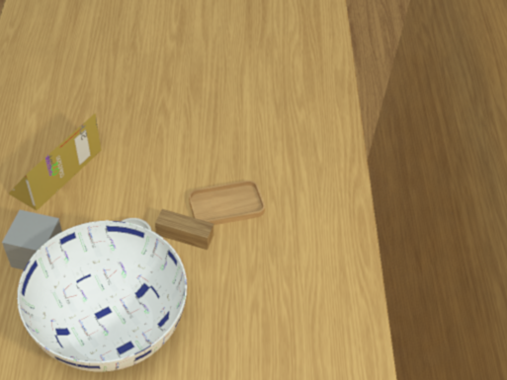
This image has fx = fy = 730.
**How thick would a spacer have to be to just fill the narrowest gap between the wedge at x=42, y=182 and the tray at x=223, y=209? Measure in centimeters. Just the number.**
15.9

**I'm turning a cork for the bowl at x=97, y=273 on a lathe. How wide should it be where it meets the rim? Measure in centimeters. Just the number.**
18.8

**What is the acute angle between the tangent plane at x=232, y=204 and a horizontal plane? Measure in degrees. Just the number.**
0

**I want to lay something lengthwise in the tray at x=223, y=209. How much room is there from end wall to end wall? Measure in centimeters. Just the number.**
9.3

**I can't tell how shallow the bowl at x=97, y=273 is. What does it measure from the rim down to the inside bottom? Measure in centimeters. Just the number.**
7.8

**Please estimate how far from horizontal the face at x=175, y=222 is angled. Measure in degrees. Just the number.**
1

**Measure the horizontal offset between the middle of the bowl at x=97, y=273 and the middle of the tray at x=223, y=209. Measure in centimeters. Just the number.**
23.9

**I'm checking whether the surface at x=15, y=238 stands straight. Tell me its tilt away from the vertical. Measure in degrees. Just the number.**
90

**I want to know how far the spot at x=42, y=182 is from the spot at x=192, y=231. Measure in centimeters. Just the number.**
21.5

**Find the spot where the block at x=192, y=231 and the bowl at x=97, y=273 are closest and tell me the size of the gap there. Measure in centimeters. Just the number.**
6.3

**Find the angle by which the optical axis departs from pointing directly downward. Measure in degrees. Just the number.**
41

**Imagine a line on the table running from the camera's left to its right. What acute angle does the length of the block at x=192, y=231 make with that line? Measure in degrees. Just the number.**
17

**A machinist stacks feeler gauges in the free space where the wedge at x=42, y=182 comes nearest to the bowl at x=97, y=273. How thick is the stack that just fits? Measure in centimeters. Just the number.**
11.7

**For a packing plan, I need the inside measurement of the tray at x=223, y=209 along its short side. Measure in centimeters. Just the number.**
5.4

